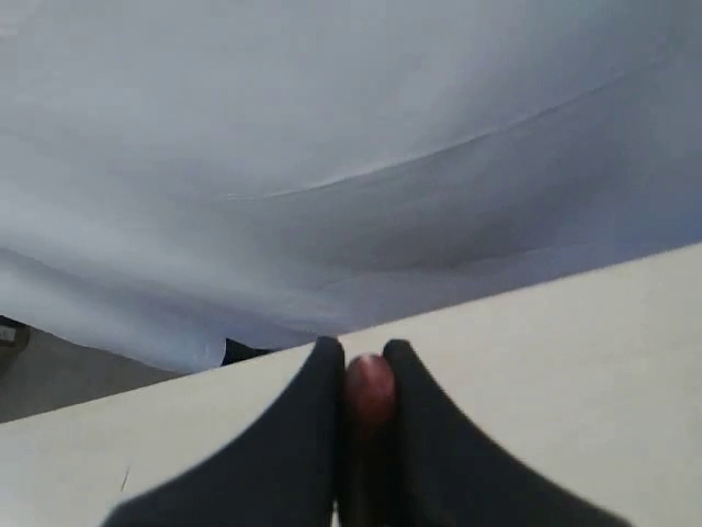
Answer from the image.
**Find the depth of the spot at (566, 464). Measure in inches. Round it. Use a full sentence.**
The estimated depth of the spot at (566, 464) from the camera is 9 inches.

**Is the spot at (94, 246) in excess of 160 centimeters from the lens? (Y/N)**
N

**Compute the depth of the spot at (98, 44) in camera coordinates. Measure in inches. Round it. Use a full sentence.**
Looking through the camera, the spot at (98, 44) is about 18 inches away.

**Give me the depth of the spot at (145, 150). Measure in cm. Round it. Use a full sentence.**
From the lens, the spot at (145, 150) is about 53 centimeters away.

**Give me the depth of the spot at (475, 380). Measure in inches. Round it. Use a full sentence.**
From the viewpoint of this photo, the spot at (475, 380) is 11 inches away.

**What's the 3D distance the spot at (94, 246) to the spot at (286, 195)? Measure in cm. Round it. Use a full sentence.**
Between the spot at (94, 246) and the spot at (286, 195), the distance is 27 centimeters.

